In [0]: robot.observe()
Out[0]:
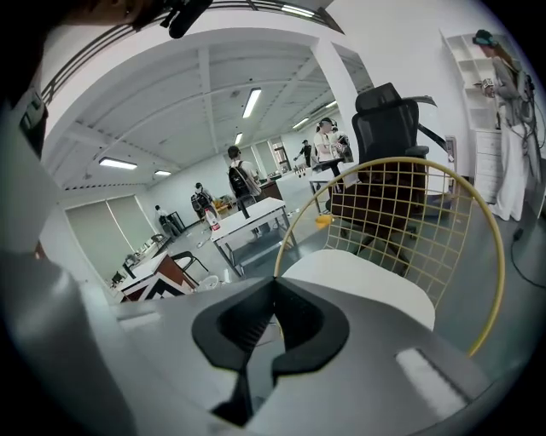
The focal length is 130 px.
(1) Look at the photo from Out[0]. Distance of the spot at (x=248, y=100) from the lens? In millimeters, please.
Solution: 1920 mm
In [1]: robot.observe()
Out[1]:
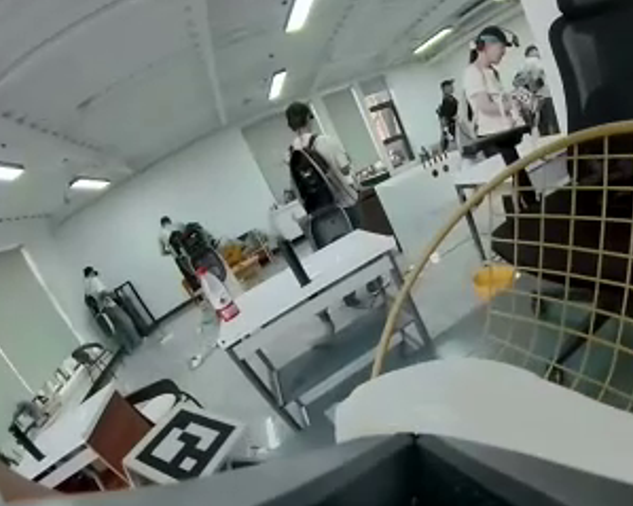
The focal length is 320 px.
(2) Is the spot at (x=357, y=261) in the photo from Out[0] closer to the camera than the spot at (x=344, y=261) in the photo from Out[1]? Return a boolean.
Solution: true
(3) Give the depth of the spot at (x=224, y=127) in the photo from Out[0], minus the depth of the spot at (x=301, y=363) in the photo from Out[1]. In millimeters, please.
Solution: 1906 mm
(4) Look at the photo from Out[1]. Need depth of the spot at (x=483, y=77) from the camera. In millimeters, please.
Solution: 1679 mm
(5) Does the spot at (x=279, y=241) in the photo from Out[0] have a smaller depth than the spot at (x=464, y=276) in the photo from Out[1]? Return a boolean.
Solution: true
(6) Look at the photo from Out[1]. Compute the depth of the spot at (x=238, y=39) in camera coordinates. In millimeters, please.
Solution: 3248 mm
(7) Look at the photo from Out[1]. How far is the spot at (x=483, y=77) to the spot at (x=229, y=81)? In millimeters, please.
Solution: 3586 mm
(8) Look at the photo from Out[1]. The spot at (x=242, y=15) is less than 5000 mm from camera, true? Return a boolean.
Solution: true
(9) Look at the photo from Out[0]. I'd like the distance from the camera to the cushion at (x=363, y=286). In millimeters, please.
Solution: 261 mm
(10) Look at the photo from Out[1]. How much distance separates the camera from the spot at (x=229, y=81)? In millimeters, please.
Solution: 4262 mm
